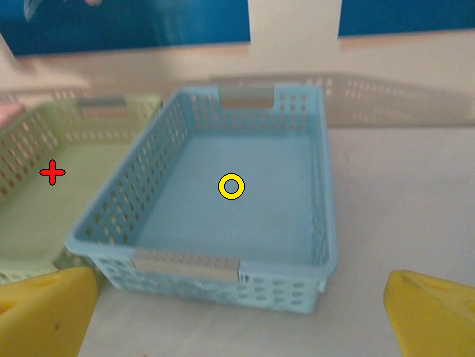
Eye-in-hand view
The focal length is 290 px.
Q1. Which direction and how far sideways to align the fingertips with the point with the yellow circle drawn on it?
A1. Left 10 millimeters

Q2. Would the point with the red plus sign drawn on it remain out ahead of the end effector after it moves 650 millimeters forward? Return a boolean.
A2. False

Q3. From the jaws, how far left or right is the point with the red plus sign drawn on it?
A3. Left 285 millimeters

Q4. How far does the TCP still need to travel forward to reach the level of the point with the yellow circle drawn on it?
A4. 264 millimeters

